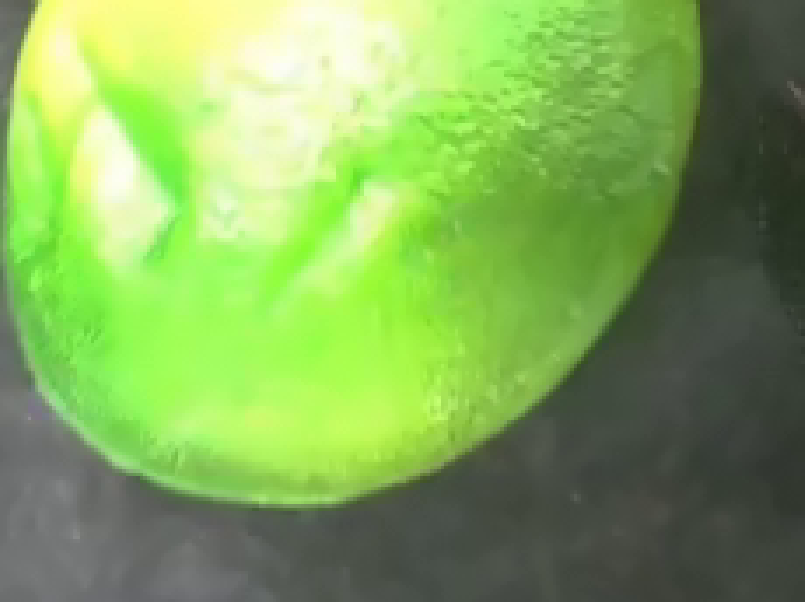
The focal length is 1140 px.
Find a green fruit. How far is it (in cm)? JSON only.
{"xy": [358, 85], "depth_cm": 8.3}
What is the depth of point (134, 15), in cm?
9.1
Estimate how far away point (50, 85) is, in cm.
9.7
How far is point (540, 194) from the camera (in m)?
0.09
